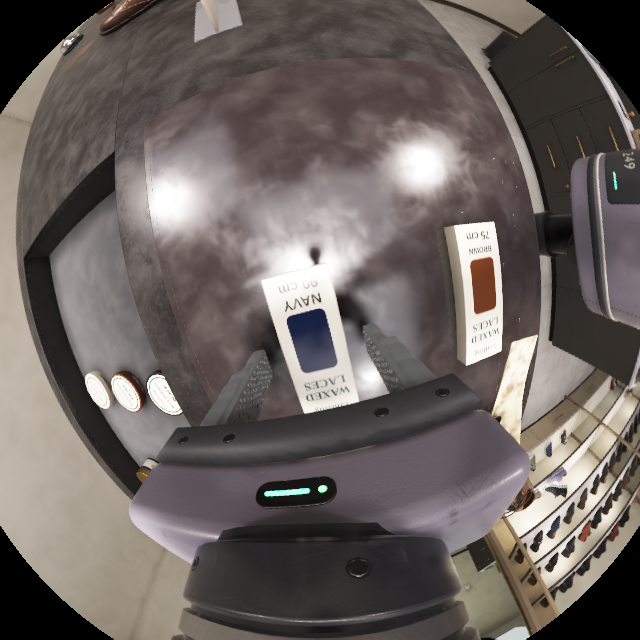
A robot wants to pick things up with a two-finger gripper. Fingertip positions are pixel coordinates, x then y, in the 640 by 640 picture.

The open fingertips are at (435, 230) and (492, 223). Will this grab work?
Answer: No

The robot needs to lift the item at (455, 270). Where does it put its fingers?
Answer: [[438, 287], [502, 265]]

